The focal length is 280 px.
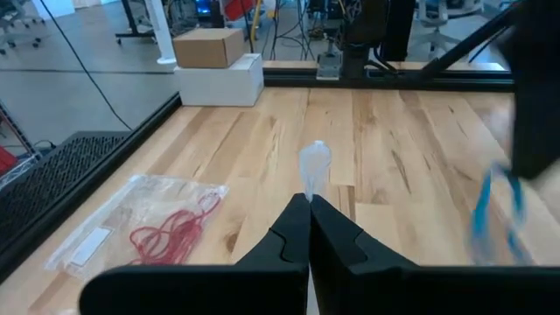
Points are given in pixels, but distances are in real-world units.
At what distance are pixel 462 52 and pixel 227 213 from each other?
0.540 meters

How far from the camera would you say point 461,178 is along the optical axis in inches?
15.00

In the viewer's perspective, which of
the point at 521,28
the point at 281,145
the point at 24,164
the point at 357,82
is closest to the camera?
the point at 521,28

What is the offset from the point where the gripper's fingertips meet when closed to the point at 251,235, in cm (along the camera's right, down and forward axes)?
(-4.5, 6.7, 21.4)

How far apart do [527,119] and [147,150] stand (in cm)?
48.8

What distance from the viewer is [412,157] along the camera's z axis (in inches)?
16.70

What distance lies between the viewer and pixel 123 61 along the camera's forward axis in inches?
131.26

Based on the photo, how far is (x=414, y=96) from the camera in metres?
0.582

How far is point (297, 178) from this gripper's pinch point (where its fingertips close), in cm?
29.0

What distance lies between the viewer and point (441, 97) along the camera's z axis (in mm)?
575

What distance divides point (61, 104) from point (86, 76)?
73.4cm

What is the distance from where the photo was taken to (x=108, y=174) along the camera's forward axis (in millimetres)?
424

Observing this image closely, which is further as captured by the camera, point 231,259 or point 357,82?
point 357,82

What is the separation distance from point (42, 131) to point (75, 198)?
2401 mm

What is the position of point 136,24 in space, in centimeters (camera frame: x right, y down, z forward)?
(-192.8, -178.4, 370.3)

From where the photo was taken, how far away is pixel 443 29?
2.816 metres

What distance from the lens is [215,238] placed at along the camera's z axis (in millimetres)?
323

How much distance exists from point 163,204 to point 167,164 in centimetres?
9.4

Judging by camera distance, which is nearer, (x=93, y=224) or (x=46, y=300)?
(x=46, y=300)

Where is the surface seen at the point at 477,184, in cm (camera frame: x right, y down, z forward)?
(25.7, 3.2, 37.0)

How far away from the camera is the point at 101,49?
3.783 m

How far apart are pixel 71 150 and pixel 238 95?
1.769 ft

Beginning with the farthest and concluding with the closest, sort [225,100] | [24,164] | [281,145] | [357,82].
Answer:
[24,164], [357,82], [225,100], [281,145]

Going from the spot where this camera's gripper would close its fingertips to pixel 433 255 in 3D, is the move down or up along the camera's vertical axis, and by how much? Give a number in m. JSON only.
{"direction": "down", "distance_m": 0.080}

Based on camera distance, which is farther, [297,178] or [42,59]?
[42,59]

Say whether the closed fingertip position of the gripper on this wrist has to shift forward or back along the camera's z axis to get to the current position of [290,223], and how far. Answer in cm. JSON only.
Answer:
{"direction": "back", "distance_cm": 3.1}

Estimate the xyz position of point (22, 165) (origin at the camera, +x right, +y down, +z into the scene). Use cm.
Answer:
(-93.1, 2.0, 100.5)
